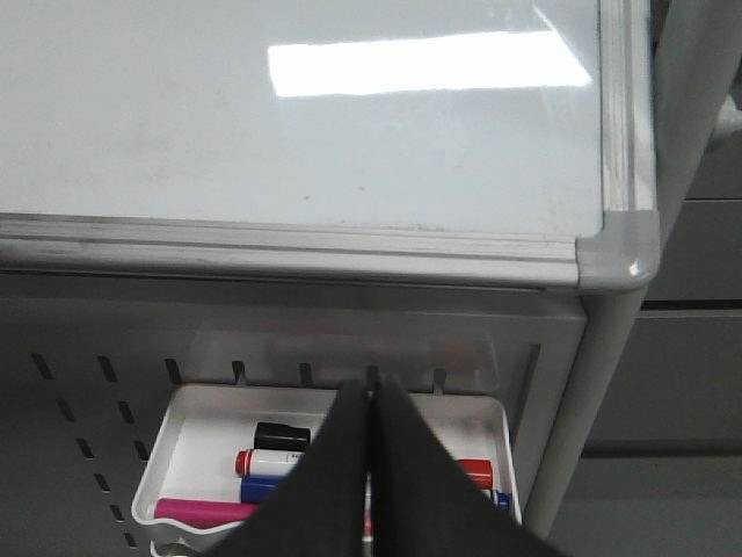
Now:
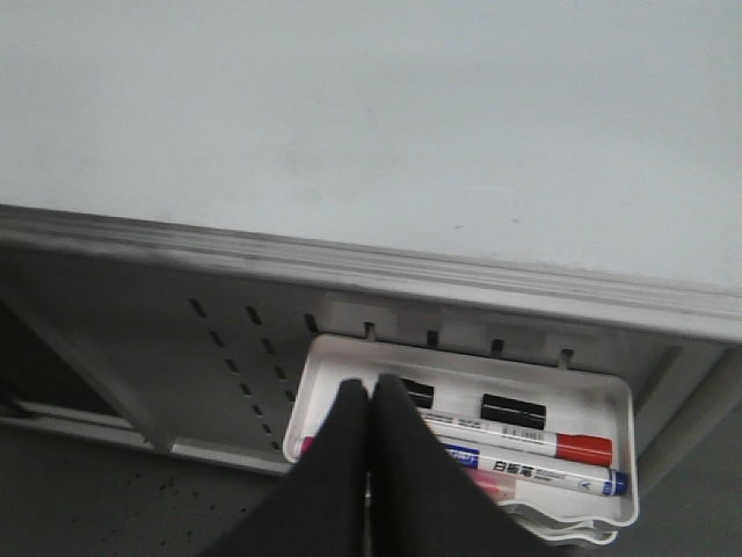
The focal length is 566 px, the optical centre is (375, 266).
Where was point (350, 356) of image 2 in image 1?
[218, 410]
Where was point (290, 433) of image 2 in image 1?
[140, 496]
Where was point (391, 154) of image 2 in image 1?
[239, 136]
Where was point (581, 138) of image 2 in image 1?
[413, 115]
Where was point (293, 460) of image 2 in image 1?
[147, 522]
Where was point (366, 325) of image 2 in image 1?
[236, 366]
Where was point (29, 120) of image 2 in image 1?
out of view
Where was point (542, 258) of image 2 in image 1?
[388, 222]
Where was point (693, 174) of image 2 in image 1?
[510, 140]
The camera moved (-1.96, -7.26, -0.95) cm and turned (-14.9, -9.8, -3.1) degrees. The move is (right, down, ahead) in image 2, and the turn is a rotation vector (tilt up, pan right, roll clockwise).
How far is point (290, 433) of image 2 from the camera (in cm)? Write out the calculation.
Same point in image 1: (140, 496)
Lens distortion: small
Without the rotation = (140, 496) rotated by (14.9, 9.8, 3.1) degrees = (251, 321)
Shift in y = 321 - 433 = -112 px
Pixels from centre = 321 - 266 = 55 px
Depth = (focal length · move down - pixels from centre · move ahead) / shift = (566 · (-7.26) - 55 · (-0.95)) / (-112) = (-4109.16 - (-52.25)) / (-112) = -4056.91 / (-112) = 36.2 cm
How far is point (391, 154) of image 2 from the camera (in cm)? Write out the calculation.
Same point in image 1: (239, 136)
Lens distortion: small
Without the rotation = (239, 136) rotated by (14.9, 9.8, 3.1) degrees = (342, -32)
Shift in y = -32 - 154 = -186 px
Pixels from centre = -32 - 266 = -298 px
Depth = (focal length · move down - pixels from centre · move ahead) / shift = (566 · (-7.26) - (-298) · (-0.95)) / (-186) = (-4109.16 - 283.1) / (-186) = -4392.26 / (-186) = 23.6 cm
